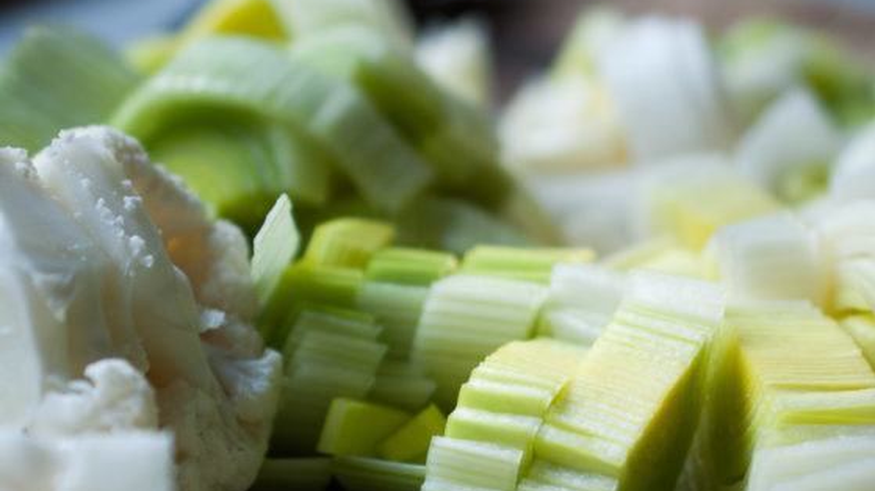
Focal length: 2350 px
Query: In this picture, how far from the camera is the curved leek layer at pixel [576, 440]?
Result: Depth: 0.270 meters.
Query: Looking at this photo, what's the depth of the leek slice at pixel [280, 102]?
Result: About 0.305 meters from the camera.
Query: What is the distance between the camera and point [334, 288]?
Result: It's roughly 0.297 meters from the lens.
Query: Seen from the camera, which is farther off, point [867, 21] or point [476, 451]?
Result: Point [867, 21] is farther.
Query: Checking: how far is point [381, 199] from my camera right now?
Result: About 0.315 meters from the camera.
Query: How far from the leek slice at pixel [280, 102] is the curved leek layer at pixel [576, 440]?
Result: It comes to 0.068 meters.
